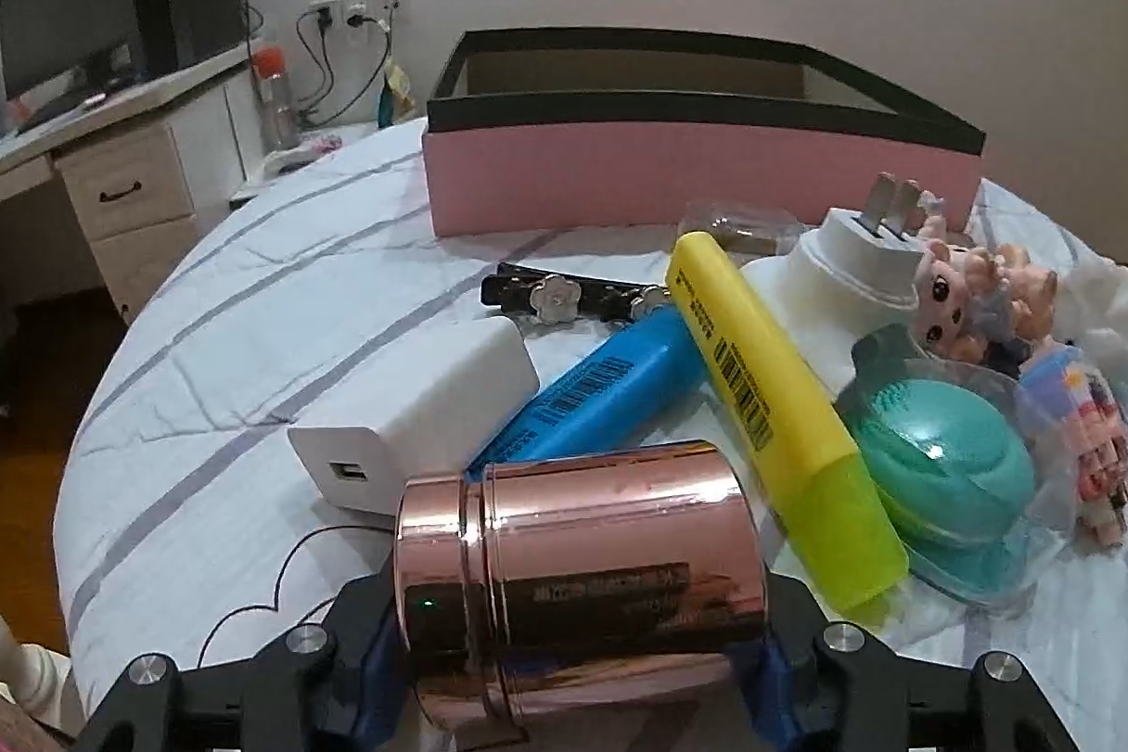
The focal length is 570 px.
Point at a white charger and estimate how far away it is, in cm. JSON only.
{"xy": [416, 438], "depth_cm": 11.0}
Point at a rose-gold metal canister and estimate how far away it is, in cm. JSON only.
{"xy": [583, 586], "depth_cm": 7.7}
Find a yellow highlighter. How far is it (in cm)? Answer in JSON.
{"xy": [778, 408], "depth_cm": 12.0}
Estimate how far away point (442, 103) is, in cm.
19.9
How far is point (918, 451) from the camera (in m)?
0.109
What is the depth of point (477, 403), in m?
0.124
